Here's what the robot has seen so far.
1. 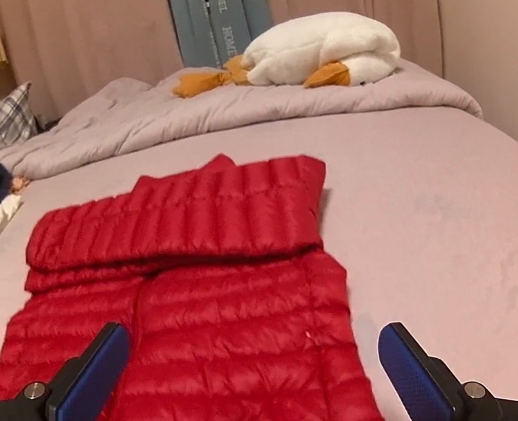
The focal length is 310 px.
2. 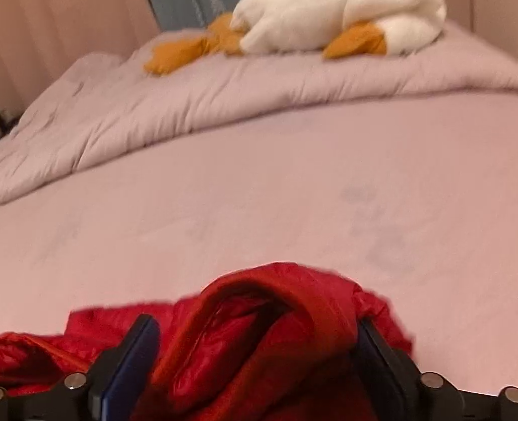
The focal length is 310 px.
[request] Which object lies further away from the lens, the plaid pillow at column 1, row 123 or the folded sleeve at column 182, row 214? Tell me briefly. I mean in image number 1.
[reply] The plaid pillow is farther.
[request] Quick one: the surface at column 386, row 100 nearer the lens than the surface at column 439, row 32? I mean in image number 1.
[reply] Yes
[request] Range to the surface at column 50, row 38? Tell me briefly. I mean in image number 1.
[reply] Its depth is about 1.211m.
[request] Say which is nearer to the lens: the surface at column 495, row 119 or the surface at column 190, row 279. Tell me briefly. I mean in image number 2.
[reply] That's the surface at column 190, row 279.
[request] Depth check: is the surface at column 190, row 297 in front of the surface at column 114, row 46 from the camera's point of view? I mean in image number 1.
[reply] Yes
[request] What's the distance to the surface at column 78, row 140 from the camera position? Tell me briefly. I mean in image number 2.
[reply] Its depth is about 0.623m.
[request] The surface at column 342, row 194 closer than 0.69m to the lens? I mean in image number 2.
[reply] Yes
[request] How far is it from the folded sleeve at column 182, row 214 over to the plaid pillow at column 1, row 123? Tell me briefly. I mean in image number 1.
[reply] Roughly 1.284m in a straight line.
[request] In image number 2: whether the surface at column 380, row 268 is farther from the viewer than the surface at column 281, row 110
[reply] No
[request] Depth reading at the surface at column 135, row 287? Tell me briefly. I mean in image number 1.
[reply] I'd estimate 0.310m.
